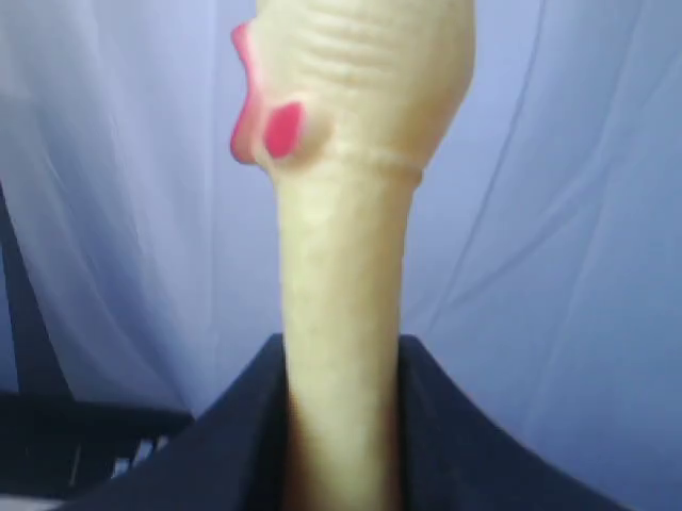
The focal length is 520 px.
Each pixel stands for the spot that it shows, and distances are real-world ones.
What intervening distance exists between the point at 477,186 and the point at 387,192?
47.4 cm

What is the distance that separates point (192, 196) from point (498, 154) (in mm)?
320

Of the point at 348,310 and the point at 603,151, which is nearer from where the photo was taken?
the point at 348,310

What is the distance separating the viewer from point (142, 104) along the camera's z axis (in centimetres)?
51.6

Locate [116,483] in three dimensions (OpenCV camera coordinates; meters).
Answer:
(-0.026, 0.030, 0.063)

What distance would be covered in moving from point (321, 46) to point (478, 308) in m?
0.552

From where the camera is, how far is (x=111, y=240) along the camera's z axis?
2.040 ft

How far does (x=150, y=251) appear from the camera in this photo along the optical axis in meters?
0.601

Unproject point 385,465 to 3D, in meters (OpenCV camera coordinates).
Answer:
(0.008, 0.042, 0.095)

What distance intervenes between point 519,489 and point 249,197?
50.7cm

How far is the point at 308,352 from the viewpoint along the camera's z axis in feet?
0.310

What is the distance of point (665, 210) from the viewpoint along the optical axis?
56.1cm

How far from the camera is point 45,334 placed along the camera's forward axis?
0.785 meters

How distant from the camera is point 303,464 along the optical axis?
9.4 cm

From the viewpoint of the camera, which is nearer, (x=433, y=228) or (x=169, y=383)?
(x=433, y=228)

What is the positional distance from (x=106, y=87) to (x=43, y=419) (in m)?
0.579

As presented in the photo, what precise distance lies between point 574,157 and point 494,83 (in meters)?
0.116

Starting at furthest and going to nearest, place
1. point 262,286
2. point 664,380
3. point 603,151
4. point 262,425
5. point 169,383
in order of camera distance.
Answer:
point 169,383 → point 664,380 → point 262,286 → point 603,151 → point 262,425

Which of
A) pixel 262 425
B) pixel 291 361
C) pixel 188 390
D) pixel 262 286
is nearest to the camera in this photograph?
pixel 262 425

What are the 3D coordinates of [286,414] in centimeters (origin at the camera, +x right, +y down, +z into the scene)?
(-1.0, 3.4, 9.8)

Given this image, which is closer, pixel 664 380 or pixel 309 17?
pixel 309 17

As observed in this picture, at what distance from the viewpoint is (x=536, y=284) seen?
1.946 ft

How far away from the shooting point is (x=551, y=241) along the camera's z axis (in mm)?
572
